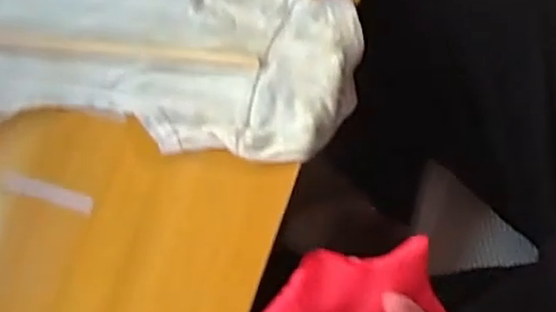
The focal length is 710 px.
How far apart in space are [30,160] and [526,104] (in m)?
0.331

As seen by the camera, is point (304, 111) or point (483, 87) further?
point (483, 87)

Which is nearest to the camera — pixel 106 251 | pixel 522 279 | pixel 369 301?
pixel 369 301

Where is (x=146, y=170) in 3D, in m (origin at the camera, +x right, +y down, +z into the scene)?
(-0.080, 0.009, 0.445)

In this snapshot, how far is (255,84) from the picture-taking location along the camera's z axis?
17.78 inches

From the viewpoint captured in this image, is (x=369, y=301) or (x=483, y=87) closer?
(x=369, y=301)

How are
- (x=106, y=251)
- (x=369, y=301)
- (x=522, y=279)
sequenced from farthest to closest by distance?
1. (x=522, y=279)
2. (x=106, y=251)
3. (x=369, y=301)

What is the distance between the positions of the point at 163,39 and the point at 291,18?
0.083 meters

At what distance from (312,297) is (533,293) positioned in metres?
0.181

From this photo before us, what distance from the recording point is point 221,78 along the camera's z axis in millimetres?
455

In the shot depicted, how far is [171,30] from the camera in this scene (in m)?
0.472

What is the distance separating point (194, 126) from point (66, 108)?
8.4 centimetres

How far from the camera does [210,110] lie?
44.5 cm

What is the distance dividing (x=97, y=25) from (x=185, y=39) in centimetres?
5.9

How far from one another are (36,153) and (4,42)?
8.0cm

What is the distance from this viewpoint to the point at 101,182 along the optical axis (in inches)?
17.70

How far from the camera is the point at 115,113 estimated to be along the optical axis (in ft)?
1.500

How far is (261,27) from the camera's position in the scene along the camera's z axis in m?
0.464

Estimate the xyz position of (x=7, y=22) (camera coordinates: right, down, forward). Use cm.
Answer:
(-17.6, -8.7, 48.9)

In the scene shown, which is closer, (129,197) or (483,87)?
(129,197)

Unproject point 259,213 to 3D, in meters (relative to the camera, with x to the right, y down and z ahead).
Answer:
(-0.011, 0.035, 0.430)

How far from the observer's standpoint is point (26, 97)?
0.468 meters

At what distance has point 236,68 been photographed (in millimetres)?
456
